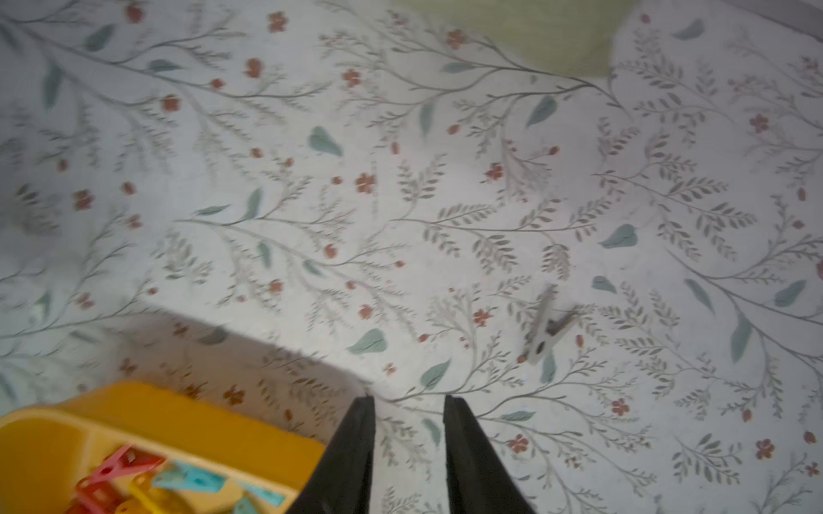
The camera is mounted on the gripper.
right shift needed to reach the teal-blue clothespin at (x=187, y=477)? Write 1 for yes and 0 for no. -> 0
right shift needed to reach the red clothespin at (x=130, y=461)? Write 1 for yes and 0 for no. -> 0
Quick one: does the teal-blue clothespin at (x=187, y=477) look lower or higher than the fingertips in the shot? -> lower
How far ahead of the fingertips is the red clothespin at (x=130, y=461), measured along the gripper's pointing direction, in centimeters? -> 7.4 centimeters
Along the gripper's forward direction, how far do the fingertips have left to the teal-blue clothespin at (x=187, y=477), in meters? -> 0.067 meters
